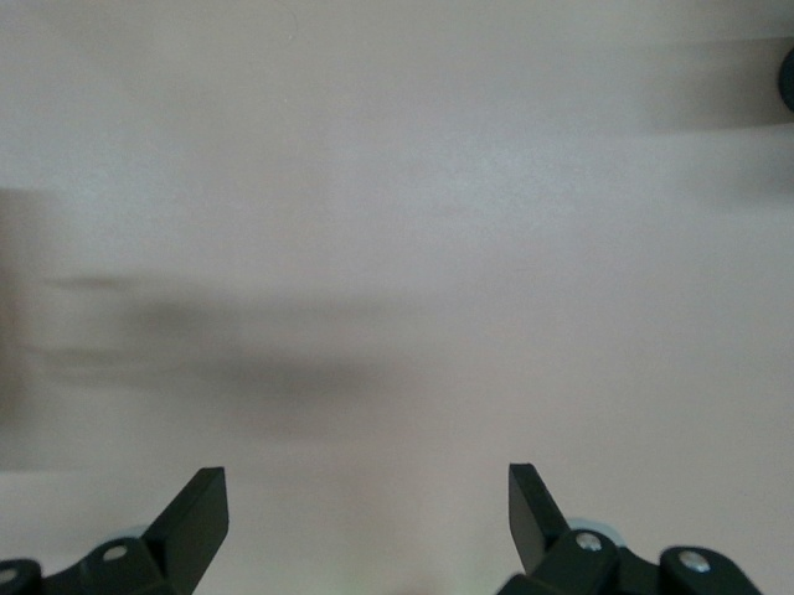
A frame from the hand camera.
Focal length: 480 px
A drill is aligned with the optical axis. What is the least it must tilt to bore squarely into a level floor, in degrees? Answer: Roughly 8°
